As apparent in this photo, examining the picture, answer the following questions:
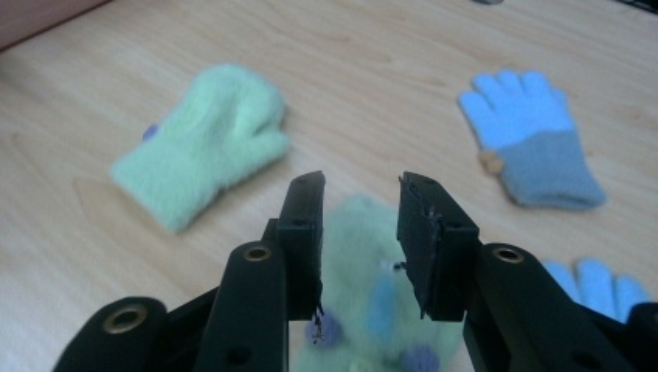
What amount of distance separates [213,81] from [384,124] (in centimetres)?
12.0

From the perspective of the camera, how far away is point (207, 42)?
0.278 meters

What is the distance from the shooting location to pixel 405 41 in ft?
0.986

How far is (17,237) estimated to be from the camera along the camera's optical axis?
0.181 m

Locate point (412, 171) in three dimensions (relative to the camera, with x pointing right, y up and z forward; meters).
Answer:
(0.056, 0.009, 0.225)

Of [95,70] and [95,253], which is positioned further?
[95,70]

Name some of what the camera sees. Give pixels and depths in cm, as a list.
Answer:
- blue glove (528, 140): 23.1 cm

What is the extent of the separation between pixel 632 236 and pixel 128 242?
0.301 m

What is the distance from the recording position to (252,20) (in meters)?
0.300

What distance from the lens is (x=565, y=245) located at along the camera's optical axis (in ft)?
0.663

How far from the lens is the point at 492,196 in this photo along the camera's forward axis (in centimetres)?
21.7

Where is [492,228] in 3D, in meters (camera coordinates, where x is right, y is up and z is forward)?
(0.100, -0.026, 0.205)

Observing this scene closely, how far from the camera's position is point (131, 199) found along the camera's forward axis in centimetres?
19.8

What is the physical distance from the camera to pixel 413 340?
0.480 ft

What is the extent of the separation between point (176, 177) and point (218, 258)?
0.164 feet

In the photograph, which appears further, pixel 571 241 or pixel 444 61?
pixel 444 61

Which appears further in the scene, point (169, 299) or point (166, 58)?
point (166, 58)

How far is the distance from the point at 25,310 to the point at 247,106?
0.154 meters
